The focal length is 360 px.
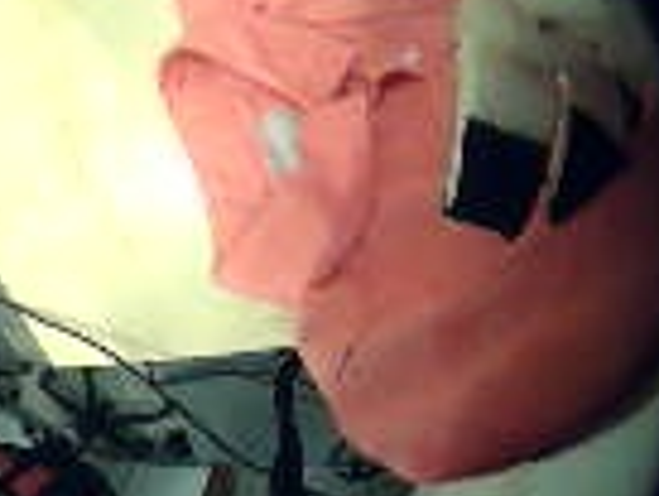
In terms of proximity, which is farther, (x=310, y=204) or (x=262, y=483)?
(x=262, y=483)

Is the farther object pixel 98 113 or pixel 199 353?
pixel 199 353

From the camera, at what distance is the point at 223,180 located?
0.247 meters

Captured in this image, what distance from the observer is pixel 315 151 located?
24.1 cm

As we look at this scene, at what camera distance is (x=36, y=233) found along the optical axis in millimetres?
264

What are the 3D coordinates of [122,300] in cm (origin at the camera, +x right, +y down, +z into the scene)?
(-18.6, 5.2, 30.7)

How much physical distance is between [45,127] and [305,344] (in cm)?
26.3

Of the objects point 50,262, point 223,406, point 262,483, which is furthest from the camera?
point 262,483

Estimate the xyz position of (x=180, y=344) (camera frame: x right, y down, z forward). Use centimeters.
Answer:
(-13.5, 9.5, 33.5)

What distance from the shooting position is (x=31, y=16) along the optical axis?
0.185 meters

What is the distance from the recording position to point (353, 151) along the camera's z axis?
0.244 m

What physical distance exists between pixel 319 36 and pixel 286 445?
0.971 feet

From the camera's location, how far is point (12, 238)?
26.2 cm

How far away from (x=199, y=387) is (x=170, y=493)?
48.60 inches

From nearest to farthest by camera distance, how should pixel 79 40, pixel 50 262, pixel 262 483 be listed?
pixel 79 40 < pixel 50 262 < pixel 262 483

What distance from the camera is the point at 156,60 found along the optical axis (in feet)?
0.735

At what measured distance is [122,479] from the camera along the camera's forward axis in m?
1.376

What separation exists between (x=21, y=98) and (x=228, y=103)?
17.7 centimetres

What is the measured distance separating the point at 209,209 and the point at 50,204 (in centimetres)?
15.3

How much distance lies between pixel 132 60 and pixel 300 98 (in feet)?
0.394

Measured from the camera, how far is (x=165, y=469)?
1481mm

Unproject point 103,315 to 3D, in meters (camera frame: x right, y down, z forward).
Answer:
(-0.214, 0.071, 0.314)
